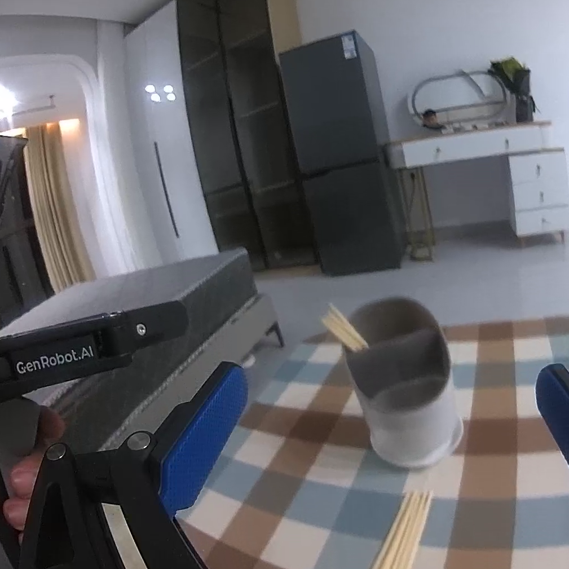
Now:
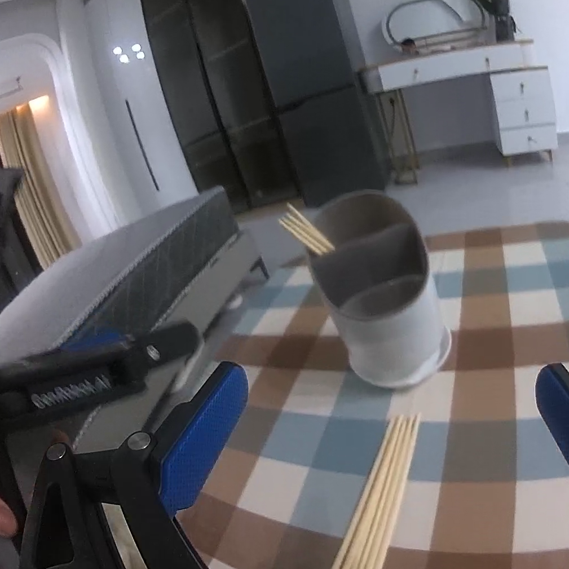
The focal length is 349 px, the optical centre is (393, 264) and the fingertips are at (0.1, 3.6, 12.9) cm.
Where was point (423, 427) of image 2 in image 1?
[434, 502]
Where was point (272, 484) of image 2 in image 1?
[294, 542]
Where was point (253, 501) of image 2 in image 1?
[276, 555]
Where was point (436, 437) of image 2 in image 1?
[446, 510]
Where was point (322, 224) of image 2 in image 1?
[357, 323]
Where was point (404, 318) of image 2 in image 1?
[424, 411]
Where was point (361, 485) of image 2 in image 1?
[378, 548]
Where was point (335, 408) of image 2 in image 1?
[355, 481]
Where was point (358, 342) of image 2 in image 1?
[383, 428]
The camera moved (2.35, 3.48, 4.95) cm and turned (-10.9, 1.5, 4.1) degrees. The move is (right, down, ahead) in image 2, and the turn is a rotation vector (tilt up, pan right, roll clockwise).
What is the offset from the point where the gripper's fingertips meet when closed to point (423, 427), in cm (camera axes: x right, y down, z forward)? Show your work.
Match in image 1: (434, 502)
Lens distortion: too large to triangulate
Depth by eye ≈ 30.2 cm
Right of the camera ≈ 2.8 cm
Down from the camera ≈ 15.4 cm
From the fingertips = (right, down, depth) − fingertips = (2.8, 15.4, 30.2) − (0.1, 3.6, 12.9) = (2.7, 11.8, 17.3) cm
Between the fingers? no
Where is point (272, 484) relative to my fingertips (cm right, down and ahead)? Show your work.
Match in image 1: (294, 542)
Lens distortion: too large to triangulate
Depth by eye ≈ 27.3 cm
Right of the camera ≈ -11.8 cm
Down from the camera ≈ 21.3 cm
From the fingertips = (right, down, depth) − fingertips = (-11.8, 21.3, 27.3) − (0.1, 3.6, 12.9) = (-11.9, 17.7, 14.4) cm
Between the fingers? no
